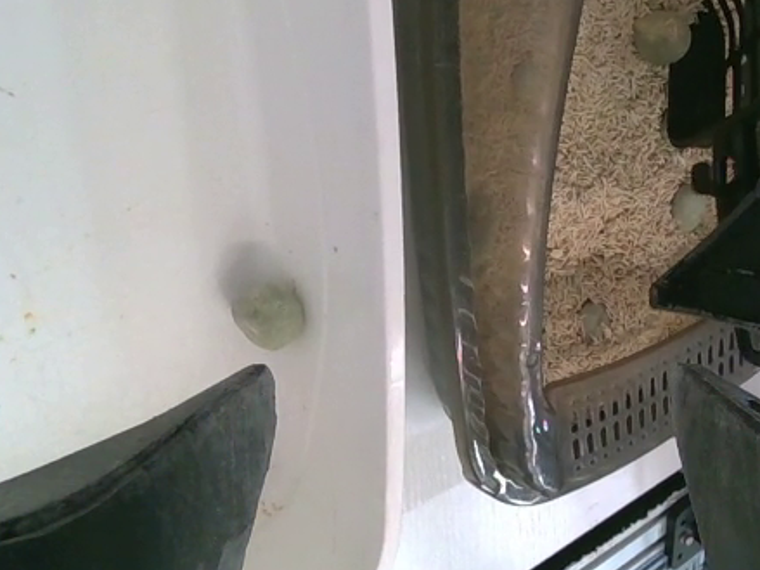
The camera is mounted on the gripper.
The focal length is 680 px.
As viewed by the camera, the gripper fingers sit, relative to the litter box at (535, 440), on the left.
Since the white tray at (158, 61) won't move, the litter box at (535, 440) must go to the left in the image to meet it.
